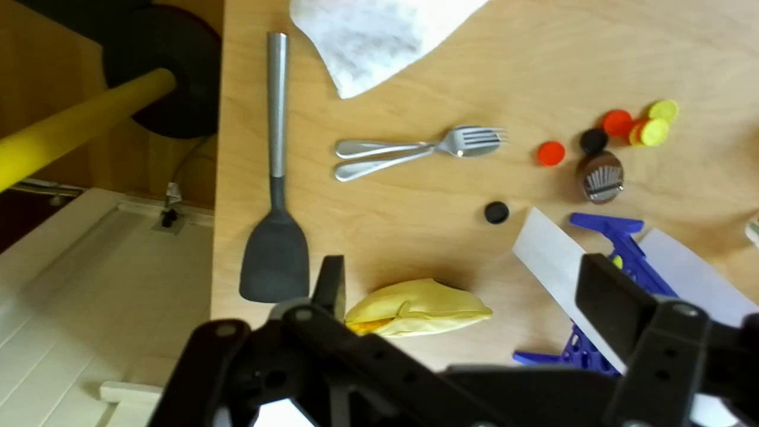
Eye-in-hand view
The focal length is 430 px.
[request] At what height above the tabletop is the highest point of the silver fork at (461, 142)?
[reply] 0.018 m
